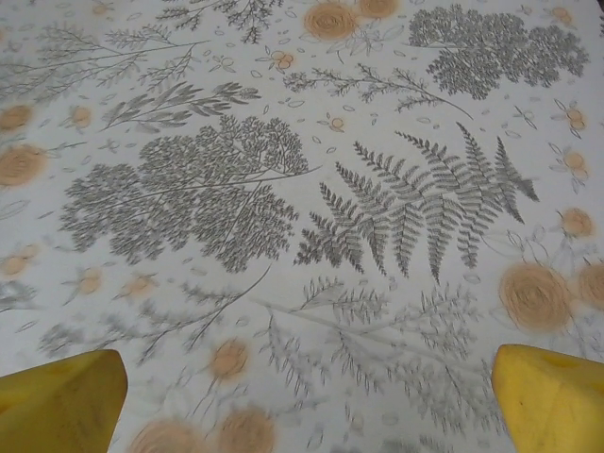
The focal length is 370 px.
greater camera distance (the tablecloth at pixel (283, 123), the orange rosette at pixel (535, 294)): The tablecloth
point (295, 428) observed depth: 7.3 inches
the large fern frond at pixel (425, 203) depth from viewpoint: 9.0 inches
point (187, 401) camera distance: 7.5 inches
